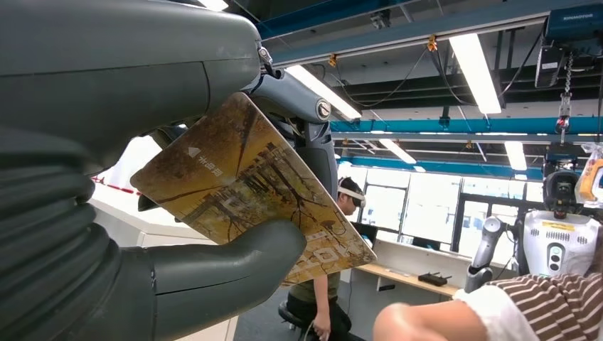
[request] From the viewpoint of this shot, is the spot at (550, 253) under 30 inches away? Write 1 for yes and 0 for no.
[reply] 0
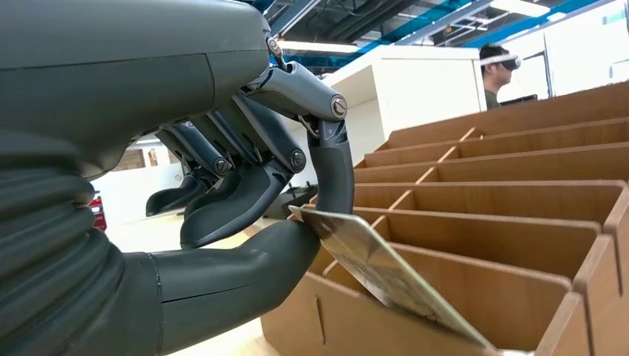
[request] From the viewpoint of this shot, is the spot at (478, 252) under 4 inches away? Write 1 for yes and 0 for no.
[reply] 0
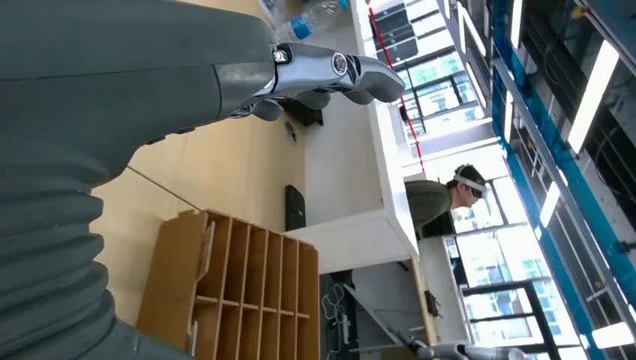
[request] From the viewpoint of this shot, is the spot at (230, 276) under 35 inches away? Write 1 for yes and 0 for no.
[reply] 1
